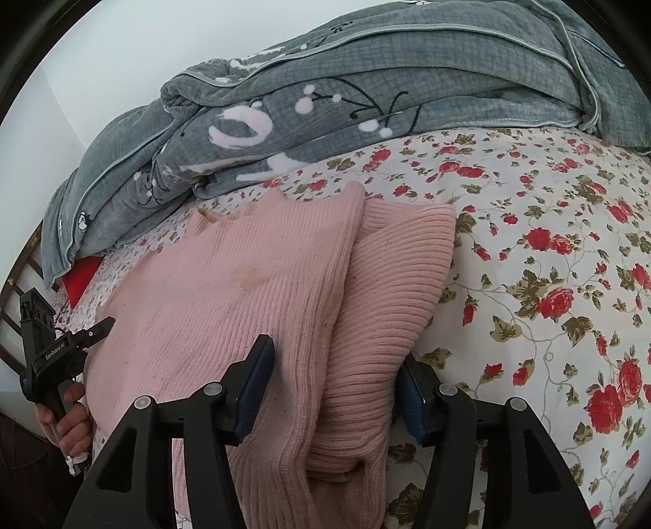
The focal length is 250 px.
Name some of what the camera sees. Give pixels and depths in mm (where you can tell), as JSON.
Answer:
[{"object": "pink ribbed knit sweater", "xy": [244, 277], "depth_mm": 167}, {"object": "crumpled grey blanket", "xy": [366, 81], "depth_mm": 208}, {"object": "floral bed sheet", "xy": [549, 244]}, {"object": "ribbed sleeve", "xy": [399, 285], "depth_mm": 102}]

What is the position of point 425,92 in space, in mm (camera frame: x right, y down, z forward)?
(102, -199, 202)

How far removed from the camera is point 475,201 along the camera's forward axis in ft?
0.480

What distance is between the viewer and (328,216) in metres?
0.184

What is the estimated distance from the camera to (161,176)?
0.330m

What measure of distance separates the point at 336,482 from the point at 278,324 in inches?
2.91

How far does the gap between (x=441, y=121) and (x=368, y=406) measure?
0.901ft

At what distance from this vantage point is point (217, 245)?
223mm

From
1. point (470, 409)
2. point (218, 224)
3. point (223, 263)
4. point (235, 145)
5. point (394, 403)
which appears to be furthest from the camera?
point (235, 145)

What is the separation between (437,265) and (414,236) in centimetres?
2.0

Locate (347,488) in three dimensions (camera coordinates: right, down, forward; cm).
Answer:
(0.6, 8.2, 7.1)

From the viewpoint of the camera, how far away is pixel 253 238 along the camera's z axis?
204mm

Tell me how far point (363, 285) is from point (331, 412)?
55 millimetres

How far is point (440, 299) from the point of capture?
0.115m

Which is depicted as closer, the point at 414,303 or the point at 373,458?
the point at 373,458

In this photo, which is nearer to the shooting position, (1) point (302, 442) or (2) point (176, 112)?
(1) point (302, 442)

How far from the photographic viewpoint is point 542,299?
88mm

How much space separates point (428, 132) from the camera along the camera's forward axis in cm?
22.6
